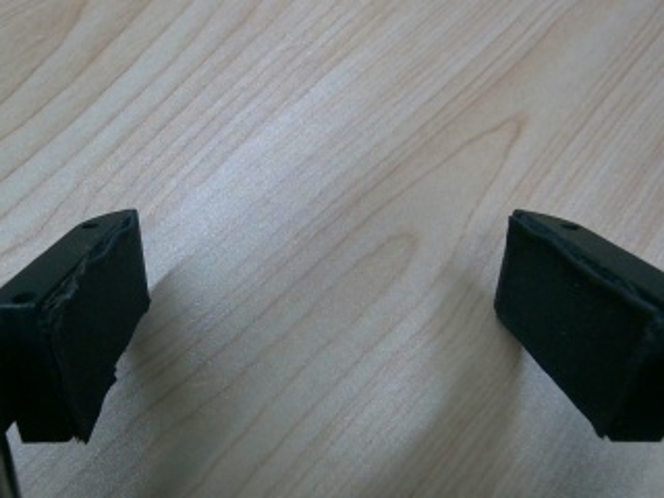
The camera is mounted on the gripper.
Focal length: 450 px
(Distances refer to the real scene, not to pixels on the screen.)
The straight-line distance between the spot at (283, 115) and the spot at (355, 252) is 4.4 centimeters.
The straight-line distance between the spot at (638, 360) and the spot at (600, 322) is 0.7 centimeters.
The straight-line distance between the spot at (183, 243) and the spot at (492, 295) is 7.3 centimeters.
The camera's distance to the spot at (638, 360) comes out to 6.6 centimeters.
